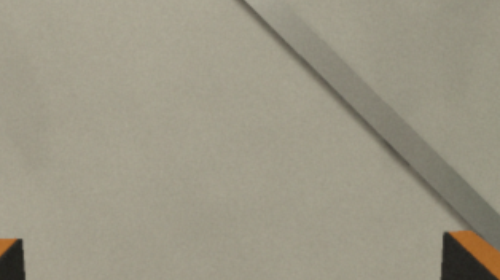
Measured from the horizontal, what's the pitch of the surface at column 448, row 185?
1 degree

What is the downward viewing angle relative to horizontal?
88 degrees

